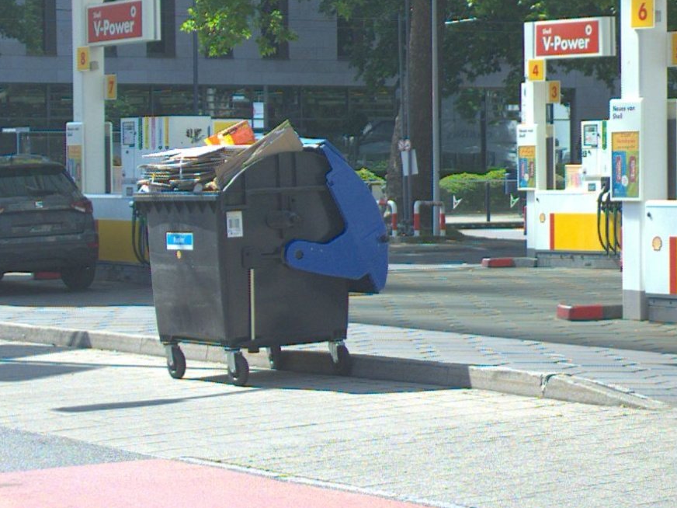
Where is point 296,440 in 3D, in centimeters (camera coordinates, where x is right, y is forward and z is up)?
(-21, 1370, -96)

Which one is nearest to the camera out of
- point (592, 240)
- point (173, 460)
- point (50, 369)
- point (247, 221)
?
point (173, 460)

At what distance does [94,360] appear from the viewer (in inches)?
749

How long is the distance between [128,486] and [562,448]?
7.44 ft

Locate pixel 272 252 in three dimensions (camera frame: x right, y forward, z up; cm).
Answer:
(-41, 1635, 1)

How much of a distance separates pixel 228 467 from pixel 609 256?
22222 millimetres

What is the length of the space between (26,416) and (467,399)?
254 centimetres

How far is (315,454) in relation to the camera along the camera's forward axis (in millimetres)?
13136

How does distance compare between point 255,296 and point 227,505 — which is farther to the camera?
point 255,296

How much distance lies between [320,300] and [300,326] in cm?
23

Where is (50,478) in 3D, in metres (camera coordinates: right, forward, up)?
(-1.36, 12.56, -1.05)

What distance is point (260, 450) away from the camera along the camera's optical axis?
1346cm

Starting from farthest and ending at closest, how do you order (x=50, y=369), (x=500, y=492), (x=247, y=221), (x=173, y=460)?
(x=50, y=369)
(x=247, y=221)
(x=173, y=460)
(x=500, y=492)

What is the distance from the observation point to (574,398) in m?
15.0

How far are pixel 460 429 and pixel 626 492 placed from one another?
255cm

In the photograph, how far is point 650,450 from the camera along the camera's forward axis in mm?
12866

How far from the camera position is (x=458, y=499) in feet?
37.9

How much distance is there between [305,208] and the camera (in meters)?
16.5

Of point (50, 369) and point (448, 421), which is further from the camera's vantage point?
point (50, 369)

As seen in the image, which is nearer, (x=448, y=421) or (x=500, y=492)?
(x=500, y=492)

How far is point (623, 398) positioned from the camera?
14547 mm

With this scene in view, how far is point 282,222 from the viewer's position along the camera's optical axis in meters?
16.5

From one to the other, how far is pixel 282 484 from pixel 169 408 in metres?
3.46
